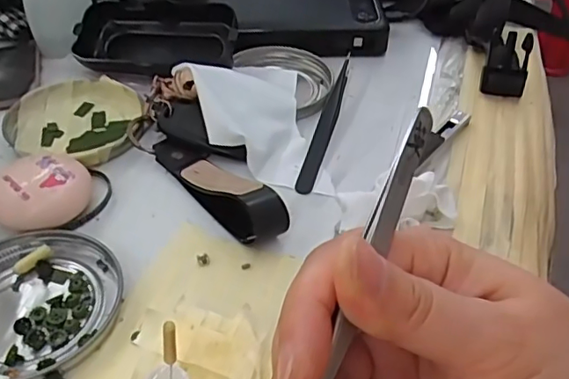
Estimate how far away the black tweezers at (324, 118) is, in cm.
36.5
